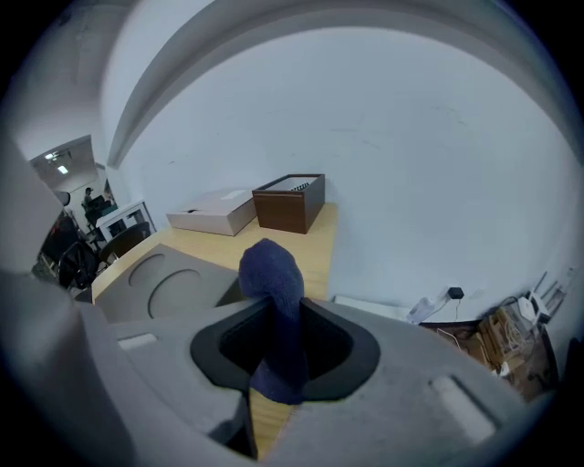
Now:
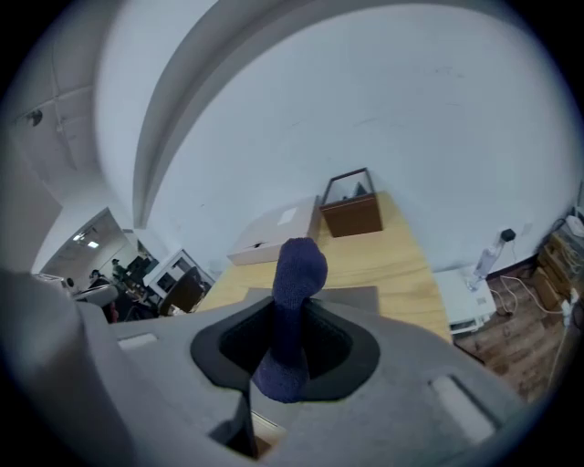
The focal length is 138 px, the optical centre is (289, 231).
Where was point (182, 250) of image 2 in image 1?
[142, 202]
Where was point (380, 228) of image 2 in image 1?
[304, 231]
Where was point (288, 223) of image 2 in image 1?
[229, 199]
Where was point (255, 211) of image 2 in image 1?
[214, 183]
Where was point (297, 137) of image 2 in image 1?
[270, 124]
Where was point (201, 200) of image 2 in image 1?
[172, 156]
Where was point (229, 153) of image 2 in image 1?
[209, 119]
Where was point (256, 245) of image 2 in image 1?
[190, 211]
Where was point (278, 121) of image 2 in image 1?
[260, 104]
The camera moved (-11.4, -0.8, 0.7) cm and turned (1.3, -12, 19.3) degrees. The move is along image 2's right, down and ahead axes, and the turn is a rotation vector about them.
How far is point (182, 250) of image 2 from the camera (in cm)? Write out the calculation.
Match in image 1: (142, 202)
Lens distortion: too large to triangulate
Estimated depth ≈ 137.8 cm
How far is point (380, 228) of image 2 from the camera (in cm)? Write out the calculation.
Match in image 1: (304, 231)
Lens distortion: too large to triangulate
Estimated depth ≈ 28.3 cm
